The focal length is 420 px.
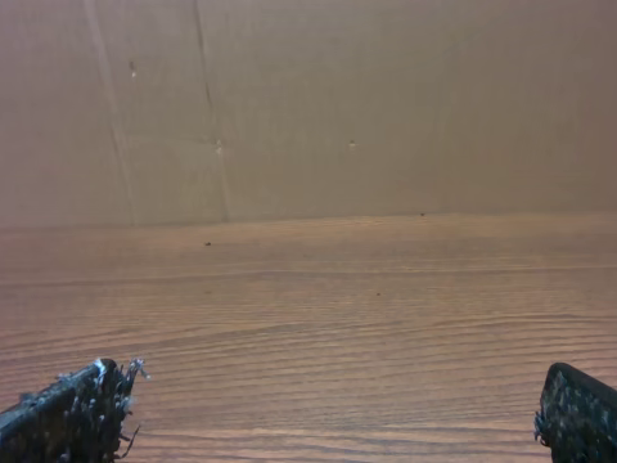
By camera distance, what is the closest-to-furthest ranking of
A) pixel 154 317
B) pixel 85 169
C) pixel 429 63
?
pixel 154 317 < pixel 429 63 < pixel 85 169

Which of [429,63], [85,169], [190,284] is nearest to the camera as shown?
[190,284]

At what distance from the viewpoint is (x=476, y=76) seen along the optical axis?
537mm

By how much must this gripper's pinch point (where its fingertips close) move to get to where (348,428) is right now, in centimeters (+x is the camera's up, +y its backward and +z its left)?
(-10.7, -20.3, -2.2)

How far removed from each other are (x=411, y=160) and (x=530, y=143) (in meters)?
0.17

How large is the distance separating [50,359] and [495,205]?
579 mm

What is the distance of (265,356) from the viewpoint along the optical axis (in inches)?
14.74

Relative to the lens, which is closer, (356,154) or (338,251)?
(338,251)

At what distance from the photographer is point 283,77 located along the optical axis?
56.2 centimetres

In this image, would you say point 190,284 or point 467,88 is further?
point 467,88

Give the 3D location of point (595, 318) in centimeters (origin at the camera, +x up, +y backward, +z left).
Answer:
(-8.3, -37.6, -27.5)

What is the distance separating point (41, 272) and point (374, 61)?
50.7 cm

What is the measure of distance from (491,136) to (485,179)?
0.06 metres

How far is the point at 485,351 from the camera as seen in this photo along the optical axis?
13.84 inches

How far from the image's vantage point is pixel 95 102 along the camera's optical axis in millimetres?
599

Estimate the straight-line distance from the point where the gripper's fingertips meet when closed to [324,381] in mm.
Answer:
263

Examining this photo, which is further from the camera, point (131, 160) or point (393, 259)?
point (131, 160)

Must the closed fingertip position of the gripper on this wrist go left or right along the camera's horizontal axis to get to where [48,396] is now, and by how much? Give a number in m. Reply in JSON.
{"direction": "left", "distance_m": 0.052}

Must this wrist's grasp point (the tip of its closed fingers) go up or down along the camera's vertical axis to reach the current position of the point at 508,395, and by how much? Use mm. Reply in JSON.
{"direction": "down", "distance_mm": 92}

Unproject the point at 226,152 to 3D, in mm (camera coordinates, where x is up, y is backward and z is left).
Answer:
(114, -612, 116)

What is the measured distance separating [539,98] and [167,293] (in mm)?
536

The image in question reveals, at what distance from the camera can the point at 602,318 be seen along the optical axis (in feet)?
1.23

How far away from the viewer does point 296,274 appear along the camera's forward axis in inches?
19.45

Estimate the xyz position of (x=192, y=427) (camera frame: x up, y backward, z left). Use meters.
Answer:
(-0.145, -0.314, 0.085)

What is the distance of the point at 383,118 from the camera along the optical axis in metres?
0.57

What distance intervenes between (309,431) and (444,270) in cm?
25.4

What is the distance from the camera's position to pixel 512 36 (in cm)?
51.2
